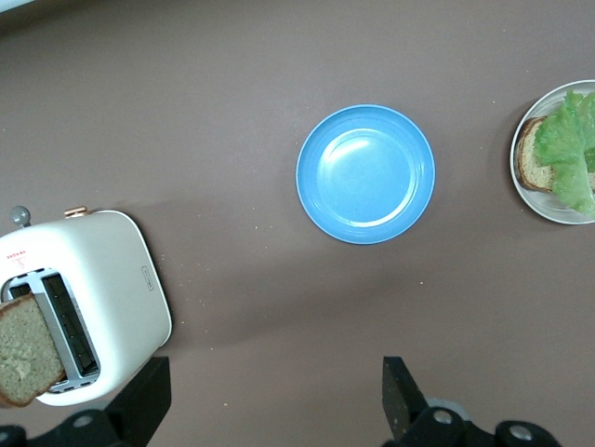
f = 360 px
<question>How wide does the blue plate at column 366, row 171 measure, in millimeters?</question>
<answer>199</answer>
